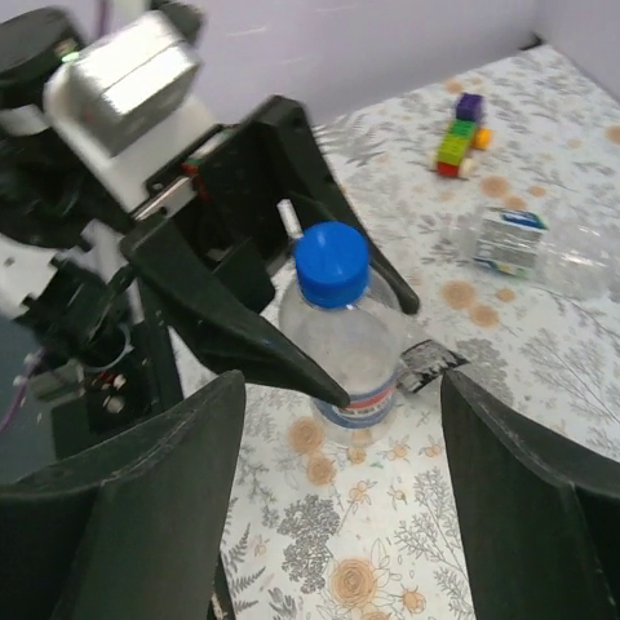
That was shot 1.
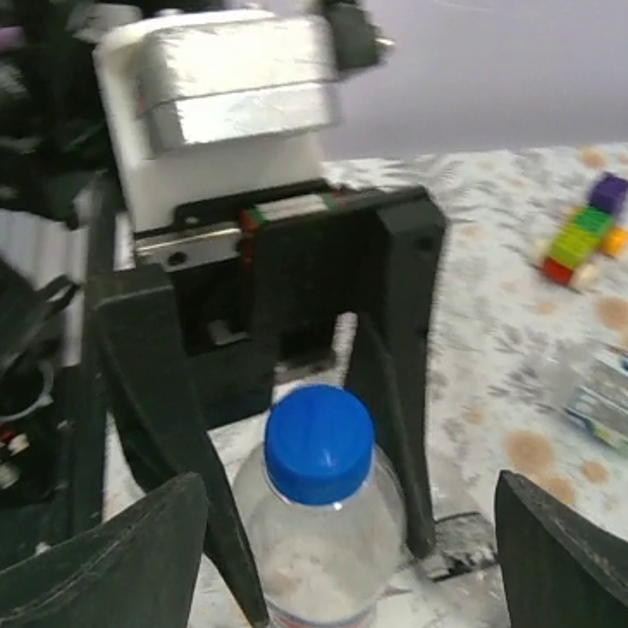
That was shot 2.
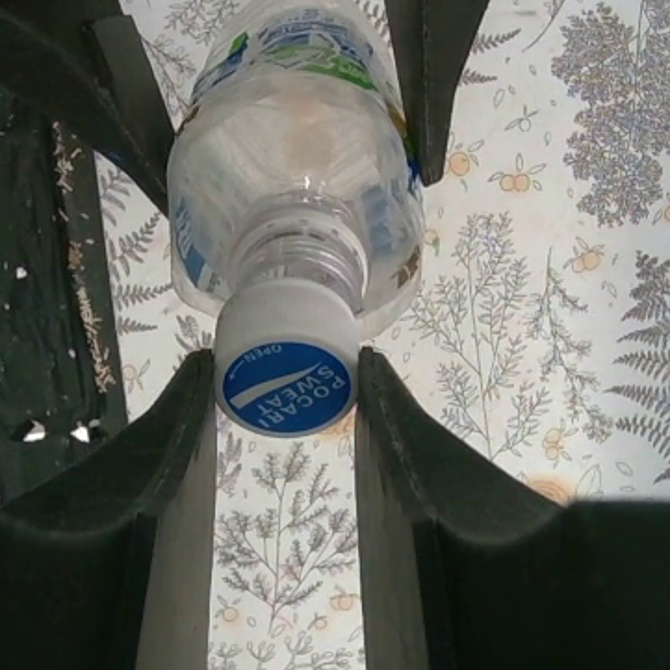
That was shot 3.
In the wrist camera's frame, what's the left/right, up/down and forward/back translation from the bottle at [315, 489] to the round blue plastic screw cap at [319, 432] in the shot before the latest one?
right by 0.1 cm, up by 1.5 cm, forward by 0.2 cm

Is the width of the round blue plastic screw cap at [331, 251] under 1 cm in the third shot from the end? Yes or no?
no

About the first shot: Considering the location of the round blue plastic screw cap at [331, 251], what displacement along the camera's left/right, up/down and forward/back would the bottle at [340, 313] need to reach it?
left by 0.3 cm, up by 2.4 cm, back by 1.7 cm

